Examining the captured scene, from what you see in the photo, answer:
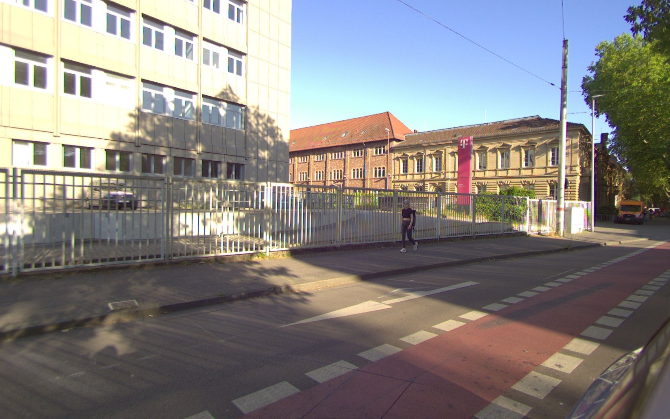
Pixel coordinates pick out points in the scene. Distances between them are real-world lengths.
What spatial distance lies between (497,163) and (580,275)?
39426 mm

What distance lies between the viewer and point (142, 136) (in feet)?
83.8

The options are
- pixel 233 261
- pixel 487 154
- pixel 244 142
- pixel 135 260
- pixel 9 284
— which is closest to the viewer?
pixel 9 284

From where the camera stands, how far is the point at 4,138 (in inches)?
793

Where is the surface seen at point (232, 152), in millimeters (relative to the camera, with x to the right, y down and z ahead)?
(-8764, -4597, 31090)

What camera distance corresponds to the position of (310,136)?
2783 inches

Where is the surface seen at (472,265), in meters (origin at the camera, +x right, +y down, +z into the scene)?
(3.93, 1.60, 9.58)

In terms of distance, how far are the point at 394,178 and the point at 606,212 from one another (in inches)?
1085

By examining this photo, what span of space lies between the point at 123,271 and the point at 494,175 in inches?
1769

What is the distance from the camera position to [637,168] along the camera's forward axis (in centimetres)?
7529

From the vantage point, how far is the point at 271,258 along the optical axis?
8975 millimetres

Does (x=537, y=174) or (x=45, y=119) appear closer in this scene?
(x=45, y=119)

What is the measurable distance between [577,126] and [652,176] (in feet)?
203

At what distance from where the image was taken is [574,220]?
20360mm

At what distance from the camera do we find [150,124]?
26.1 m

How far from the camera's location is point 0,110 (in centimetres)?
2010

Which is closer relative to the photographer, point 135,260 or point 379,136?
point 135,260

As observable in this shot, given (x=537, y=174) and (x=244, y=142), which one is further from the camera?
(x=537, y=174)

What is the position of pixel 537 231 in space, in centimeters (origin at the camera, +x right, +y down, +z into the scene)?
(1119, 134, 1873)

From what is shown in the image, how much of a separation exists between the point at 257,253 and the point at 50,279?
423cm

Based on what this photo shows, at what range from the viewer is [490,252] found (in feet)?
37.8

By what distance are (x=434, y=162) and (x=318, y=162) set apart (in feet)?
76.6

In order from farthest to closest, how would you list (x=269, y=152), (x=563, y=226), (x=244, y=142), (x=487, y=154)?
(x=487, y=154)
(x=269, y=152)
(x=244, y=142)
(x=563, y=226)
